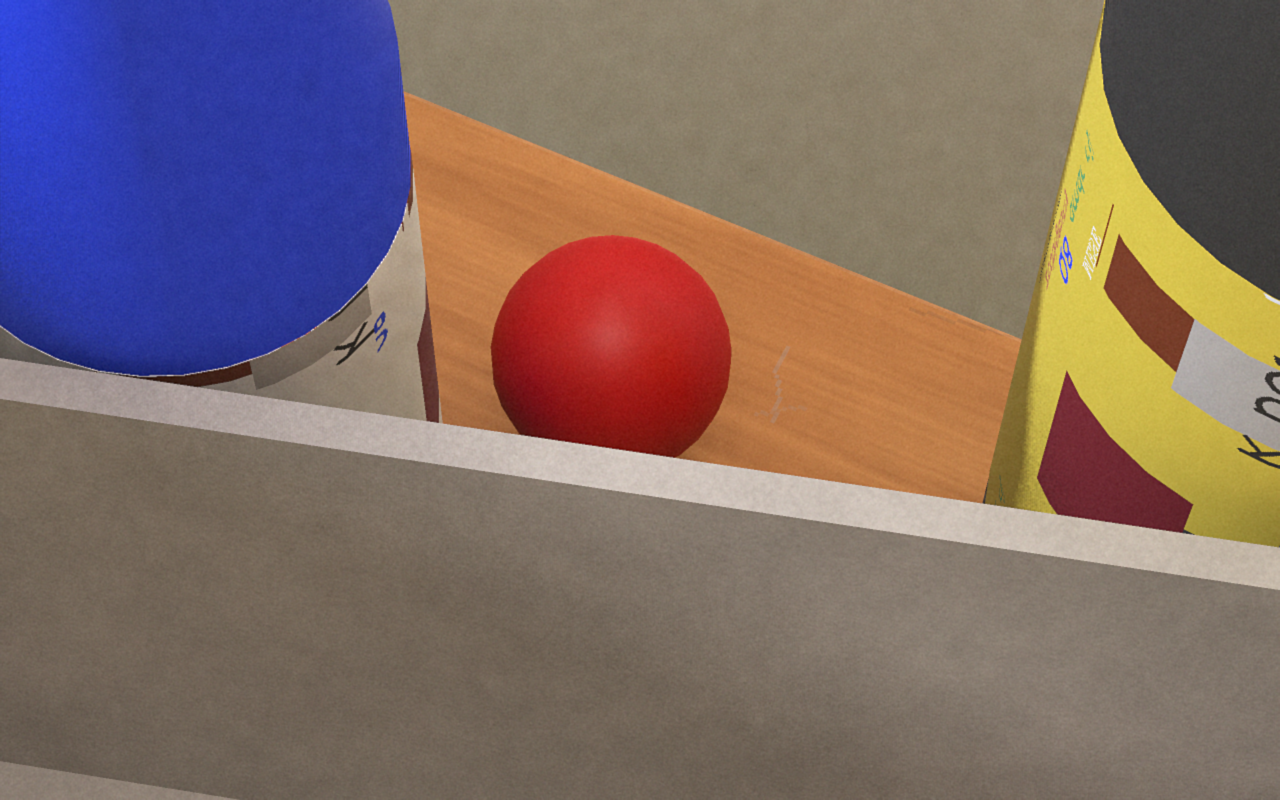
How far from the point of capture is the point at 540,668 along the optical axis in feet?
1.137

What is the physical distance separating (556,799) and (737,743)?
4.0cm

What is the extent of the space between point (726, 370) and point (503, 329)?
1.46 inches

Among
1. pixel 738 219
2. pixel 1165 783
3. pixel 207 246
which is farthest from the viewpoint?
pixel 738 219

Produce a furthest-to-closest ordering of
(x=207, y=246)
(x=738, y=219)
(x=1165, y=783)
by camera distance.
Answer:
1. (x=738, y=219)
2. (x=1165, y=783)
3. (x=207, y=246)

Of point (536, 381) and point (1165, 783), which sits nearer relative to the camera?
point (1165, 783)

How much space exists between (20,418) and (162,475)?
0.018m

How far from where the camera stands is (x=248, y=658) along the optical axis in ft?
1.181

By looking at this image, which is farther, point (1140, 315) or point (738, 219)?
point (738, 219)

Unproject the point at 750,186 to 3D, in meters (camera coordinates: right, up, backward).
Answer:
(0.040, 0.078, -0.944)

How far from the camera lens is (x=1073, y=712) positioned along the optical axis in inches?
13.04

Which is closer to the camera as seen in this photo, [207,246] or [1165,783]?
[207,246]

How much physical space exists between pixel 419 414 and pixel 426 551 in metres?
0.044

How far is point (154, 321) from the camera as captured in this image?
30.5cm

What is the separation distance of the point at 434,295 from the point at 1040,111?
41.7 centimetres

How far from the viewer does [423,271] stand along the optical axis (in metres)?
0.352

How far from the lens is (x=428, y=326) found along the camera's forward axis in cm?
36.0

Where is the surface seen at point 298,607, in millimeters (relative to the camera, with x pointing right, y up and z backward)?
(-45, -27, -343)

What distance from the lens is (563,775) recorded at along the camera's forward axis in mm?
377

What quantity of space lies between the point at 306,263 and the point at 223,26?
1.43 inches

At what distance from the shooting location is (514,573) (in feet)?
1.063

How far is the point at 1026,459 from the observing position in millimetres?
356

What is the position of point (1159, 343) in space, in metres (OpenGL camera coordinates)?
(0.060, 0.007, -0.302)
